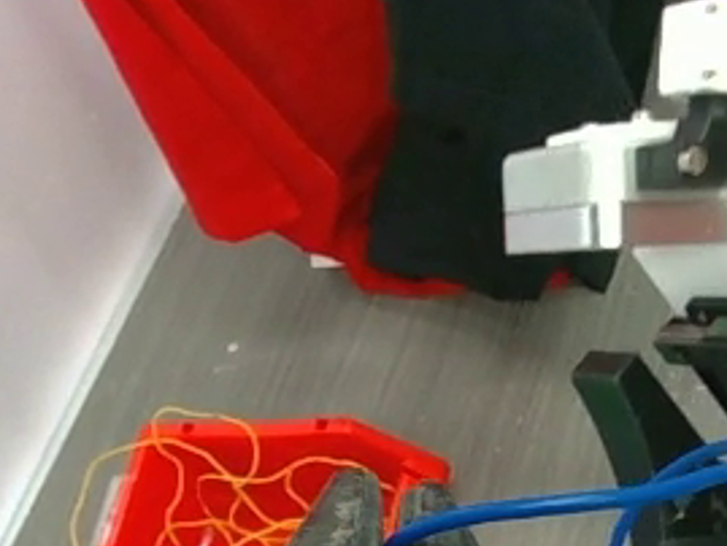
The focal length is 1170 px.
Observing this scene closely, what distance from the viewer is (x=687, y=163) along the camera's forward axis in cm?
23.1

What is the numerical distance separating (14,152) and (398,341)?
297 mm

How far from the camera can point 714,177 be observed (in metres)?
0.233

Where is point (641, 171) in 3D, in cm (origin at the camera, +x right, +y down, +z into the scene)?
(5.7, -2.0, 23.8)

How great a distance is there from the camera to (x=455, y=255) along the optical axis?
69.2cm

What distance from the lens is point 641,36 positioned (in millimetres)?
702

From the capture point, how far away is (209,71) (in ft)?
1.908

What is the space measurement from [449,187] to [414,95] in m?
0.170

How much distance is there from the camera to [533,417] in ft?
2.236

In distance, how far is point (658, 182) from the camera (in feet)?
0.777

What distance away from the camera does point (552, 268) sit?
69.6 cm

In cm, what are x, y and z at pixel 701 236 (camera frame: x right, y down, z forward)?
(6.9, -0.7, 23.7)

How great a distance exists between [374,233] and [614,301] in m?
0.151

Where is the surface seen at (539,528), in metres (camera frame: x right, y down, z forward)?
(0.098, 0.142, 0.638)

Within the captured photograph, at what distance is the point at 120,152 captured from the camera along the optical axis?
900mm
